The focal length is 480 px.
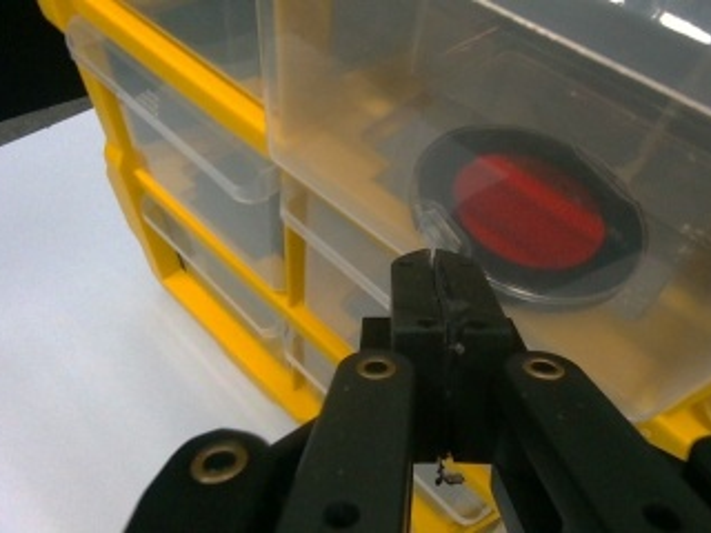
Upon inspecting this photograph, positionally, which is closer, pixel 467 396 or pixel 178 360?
pixel 467 396

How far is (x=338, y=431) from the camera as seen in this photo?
0.199ft

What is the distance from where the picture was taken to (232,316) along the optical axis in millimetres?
320

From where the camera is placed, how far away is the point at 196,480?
5.5 cm

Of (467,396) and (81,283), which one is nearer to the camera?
(467,396)

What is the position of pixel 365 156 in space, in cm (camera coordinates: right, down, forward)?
(0.3, -3.2, 14.0)

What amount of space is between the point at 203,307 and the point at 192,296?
0.012 metres

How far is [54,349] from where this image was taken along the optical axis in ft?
1.073

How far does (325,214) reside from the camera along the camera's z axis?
0.150 meters

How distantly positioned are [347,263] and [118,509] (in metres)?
0.228

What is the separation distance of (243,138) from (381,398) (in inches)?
4.51

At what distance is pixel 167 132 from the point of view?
0.174 m

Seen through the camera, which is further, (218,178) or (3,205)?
(3,205)

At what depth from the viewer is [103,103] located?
0.231m

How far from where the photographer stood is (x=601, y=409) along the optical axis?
2.45 inches

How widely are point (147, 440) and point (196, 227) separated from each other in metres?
0.143

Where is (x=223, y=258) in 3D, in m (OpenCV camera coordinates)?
(-0.063, -0.004, 0.237)

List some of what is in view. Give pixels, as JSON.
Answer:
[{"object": "drawer", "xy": [536, 189]}]
